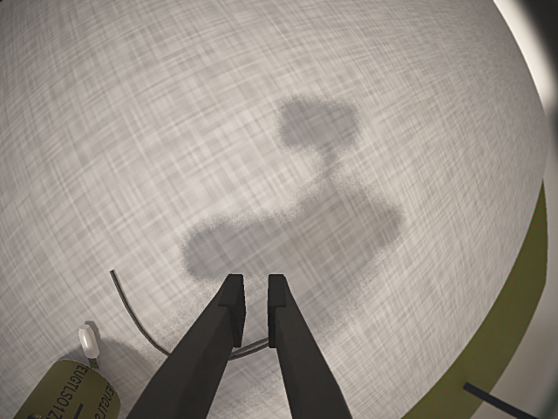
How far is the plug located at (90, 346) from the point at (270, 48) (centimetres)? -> about 28.1 cm
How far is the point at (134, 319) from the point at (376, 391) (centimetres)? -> about 27.5 cm
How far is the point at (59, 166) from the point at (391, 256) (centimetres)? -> about 29.7 cm
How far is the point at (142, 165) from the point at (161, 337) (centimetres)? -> about 12.9 cm
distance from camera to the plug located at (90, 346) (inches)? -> about 5.0 in
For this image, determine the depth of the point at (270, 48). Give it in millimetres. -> about 178 mm
